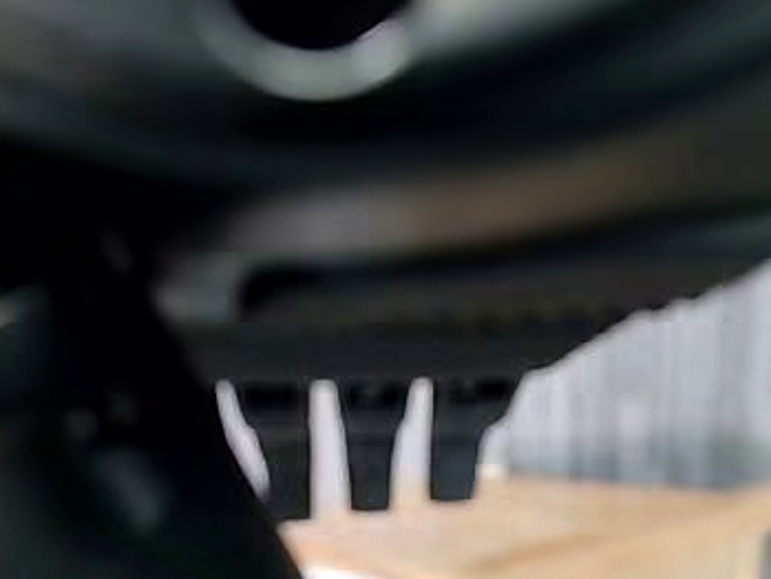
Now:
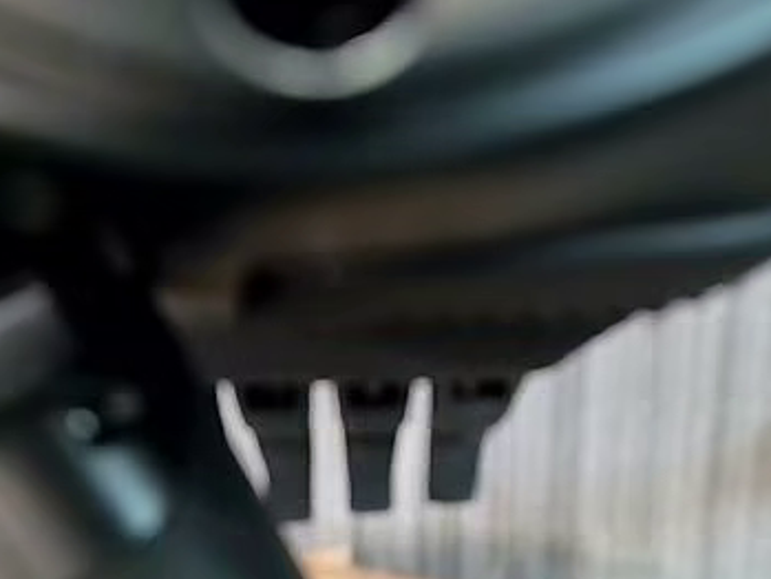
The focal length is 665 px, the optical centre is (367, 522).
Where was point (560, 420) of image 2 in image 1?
[731, 300]
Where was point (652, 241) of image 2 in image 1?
on the gripper
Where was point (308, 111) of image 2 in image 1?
on the gripper
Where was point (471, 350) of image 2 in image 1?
on the gripper
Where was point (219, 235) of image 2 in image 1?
on the gripper
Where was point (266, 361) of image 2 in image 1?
on the gripper
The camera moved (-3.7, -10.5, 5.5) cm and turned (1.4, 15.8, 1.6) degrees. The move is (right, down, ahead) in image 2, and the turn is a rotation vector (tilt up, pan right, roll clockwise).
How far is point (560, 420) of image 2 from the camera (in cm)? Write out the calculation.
Match in image 1: (731, 300)
Lens distortion: small
Without the rotation = (731, 300) rotated by (-1.4, -15.8, -1.6) degrees = (512, 332)
Parallax in y = 332 - 420 = -88 px
Pixels from centre = 332 - 522 = -190 px
Depth = (focal length * move down - pixels from centre * move ahead) / parallax = (665 * (-10.5) - (-190) * 5.5) / (-88) = (-6982.5 - (-1045)) / (-88) = -5937.5 / (-88) = 67.5 cm
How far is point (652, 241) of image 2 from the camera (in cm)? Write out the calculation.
Match in image 1: it moves with the camera, so can't triangulate
Depth ~ 5.3 cm
